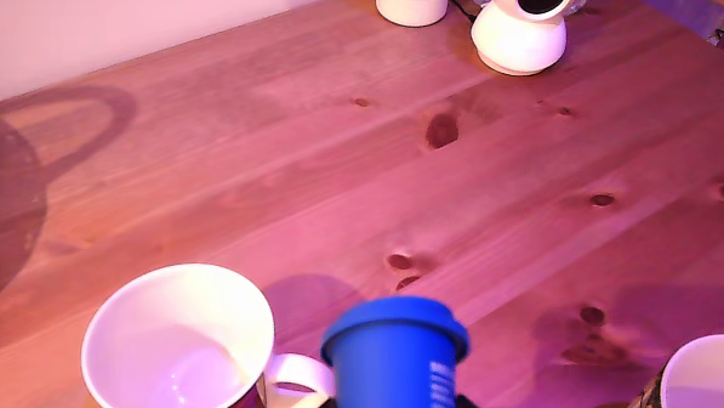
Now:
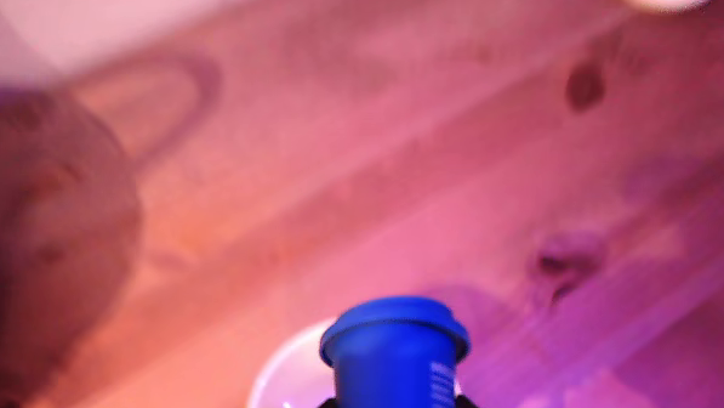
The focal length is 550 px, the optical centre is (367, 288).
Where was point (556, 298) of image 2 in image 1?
[399, 286]
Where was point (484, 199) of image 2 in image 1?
[349, 209]
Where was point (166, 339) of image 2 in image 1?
[47, 310]
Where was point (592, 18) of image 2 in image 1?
[455, 80]
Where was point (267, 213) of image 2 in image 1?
[157, 212]
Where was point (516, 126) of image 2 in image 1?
[382, 156]
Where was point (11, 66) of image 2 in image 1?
out of view
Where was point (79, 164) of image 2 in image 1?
out of view
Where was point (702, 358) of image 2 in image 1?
[516, 335]
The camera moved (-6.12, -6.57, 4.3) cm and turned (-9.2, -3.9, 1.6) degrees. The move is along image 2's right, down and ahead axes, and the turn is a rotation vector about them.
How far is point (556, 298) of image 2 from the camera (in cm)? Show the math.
Same point in image 1: (399, 286)
Lens distortion: small
Corrected for the turn = (399, 286) rotated by (9.2, 3.9, -1.6) degrees = (436, 195)
Shift in x = 436 - 556 = -120 px
Pixels from centre = 436 - 367 = 69 px
Depth = (focal length * move right - pixels from centre * move ahead) / shift = (550 * (-6.12) - 69 * 4.3) / (-120) = (-3366 - 296.7) / (-120) = -3662.7 / (-120) = 30.5 cm
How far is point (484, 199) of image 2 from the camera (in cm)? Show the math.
Same point in image 1: (349, 209)
Lens distortion: small
Corrected for the turn = (349, 209) rotated by (9.2, 3.9, -1.6) degrees = (383, 116)
Shift in x = 383 - 484 = -101 px
Pixels from centre = 383 - 367 = 16 px
Depth = (focal length * move right - pixels from centre * move ahead) / shift = (550 * (-6.12) - 16 * 4.3) / (-101) = (-3366 - 68.8) / (-101) = -3434.8 / (-101) = 34.0 cm
